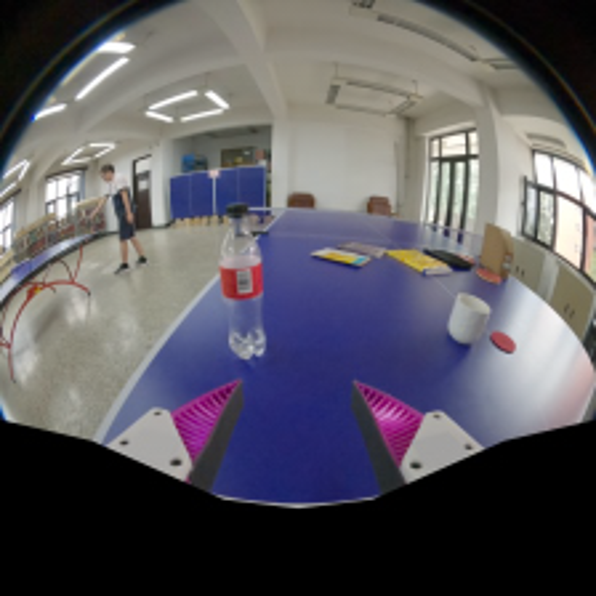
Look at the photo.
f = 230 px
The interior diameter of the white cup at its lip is 3in.
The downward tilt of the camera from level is 27°.
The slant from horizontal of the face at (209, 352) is 0°.
